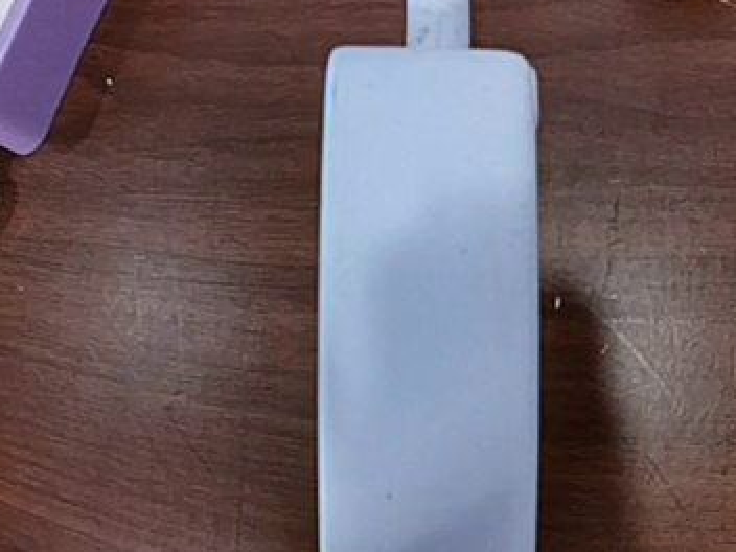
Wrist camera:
**Is point (728, 86) set back farther from the camera than point (170, 65)?**
no

**Which is at less depth: point (693, 136) or point (463, 151)?**
point (463, 151)

**From the camera's point of view, which is nearer: point (107, 471) or point (609, 178)?**
point (609, 178)

